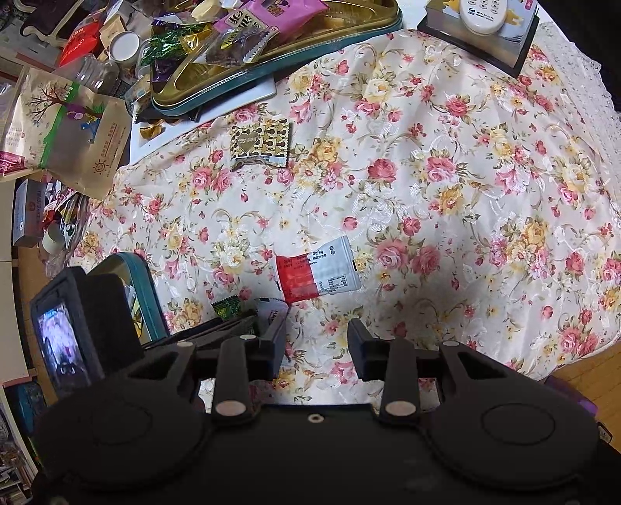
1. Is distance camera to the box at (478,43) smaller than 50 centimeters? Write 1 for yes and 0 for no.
1
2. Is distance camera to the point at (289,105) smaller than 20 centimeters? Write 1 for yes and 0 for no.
0
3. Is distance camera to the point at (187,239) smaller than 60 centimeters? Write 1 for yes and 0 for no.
1
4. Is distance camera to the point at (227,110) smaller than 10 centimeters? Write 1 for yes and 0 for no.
0
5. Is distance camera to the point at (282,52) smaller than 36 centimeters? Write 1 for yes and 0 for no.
1
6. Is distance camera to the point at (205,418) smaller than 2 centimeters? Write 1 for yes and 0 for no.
0
